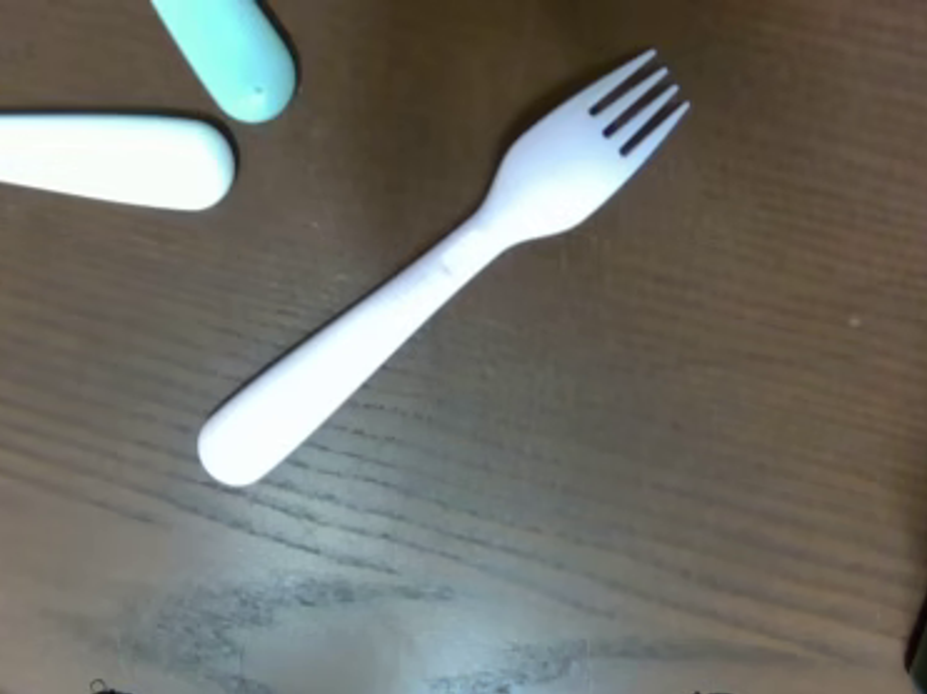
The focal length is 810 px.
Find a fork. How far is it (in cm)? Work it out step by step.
Position in the image: (573, 161)
Edges: (210, 471), (664, 82)
Size in pixels = sqrt((664 - 210)**2 + (471 - 82)**2) = 598 px
Physical size ~ 15.8 cm
Distance = focal length * physical size / size in pixels = 810 * 15.8 / 598 = 21.4 cm
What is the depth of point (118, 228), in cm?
21.8
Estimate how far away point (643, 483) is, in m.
0.231
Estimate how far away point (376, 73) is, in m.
0.205
